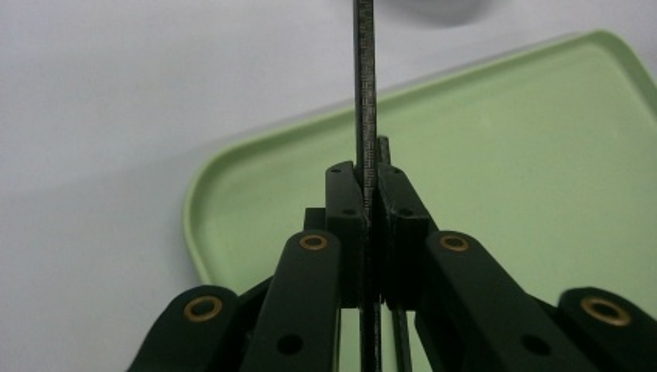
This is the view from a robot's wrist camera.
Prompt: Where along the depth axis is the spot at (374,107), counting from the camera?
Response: About 9.7 cm

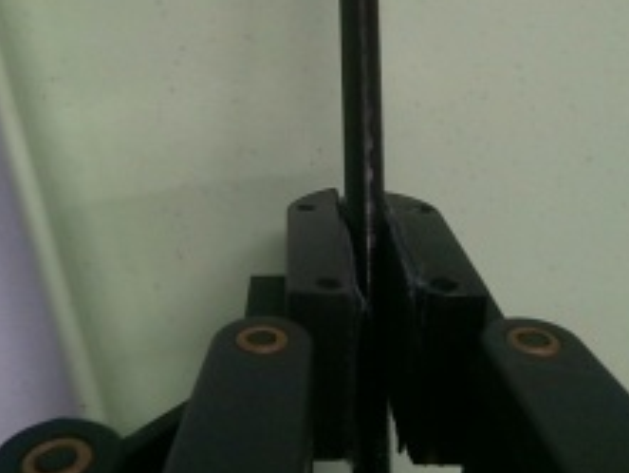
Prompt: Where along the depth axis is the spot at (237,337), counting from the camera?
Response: About 7.2 cm

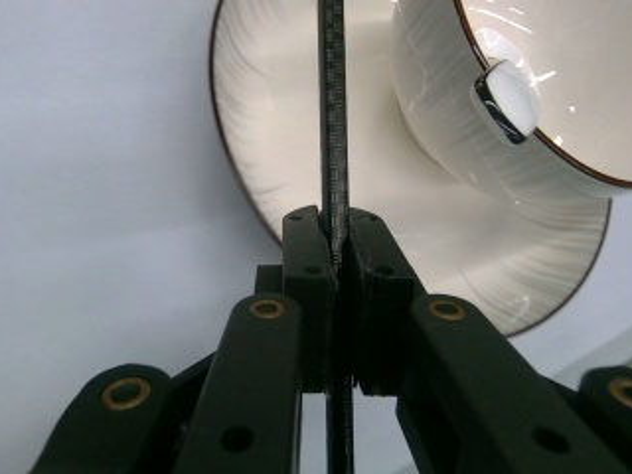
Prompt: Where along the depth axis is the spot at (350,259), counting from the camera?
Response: About 9.3 cm

